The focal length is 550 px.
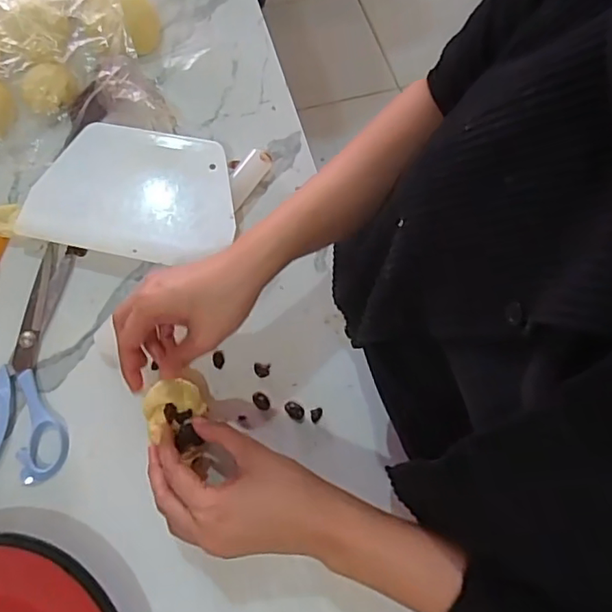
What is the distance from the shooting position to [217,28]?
551mm

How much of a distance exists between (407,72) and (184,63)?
1.265m

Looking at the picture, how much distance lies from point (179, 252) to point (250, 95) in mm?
193

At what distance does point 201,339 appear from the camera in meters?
0.367

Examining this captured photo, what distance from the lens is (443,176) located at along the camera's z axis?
10.49 inches

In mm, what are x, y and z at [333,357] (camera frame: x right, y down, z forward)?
(19, 35, 476)

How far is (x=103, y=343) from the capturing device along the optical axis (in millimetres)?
439

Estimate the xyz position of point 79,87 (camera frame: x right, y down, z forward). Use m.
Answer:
(-0.224, -0.217, 0.487)

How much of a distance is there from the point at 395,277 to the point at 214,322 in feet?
0.409

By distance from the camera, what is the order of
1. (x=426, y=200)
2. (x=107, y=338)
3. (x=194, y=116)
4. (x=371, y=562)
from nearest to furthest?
(x=426, y=200) < (x=371, y=562) < (x=107, y=338) < (x=194, y=116)

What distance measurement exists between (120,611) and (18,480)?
0.119 metres

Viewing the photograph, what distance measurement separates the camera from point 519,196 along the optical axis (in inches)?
9.32

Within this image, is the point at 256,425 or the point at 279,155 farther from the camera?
the point at 279,155

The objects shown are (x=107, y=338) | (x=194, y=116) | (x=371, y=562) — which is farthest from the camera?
(x=194, y=116)

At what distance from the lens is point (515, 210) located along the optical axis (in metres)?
0.240

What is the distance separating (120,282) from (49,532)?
0.191 meters

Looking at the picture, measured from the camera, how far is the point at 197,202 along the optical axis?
1.544 feet

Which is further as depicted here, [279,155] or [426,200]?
[279,155]

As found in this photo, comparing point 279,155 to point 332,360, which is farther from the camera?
point 279,155

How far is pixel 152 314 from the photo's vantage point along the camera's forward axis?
1.202 feet

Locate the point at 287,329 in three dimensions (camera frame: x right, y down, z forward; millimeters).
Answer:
(-18, 14, 482)

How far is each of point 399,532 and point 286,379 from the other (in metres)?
0.138

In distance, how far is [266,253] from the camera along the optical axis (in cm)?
37.1
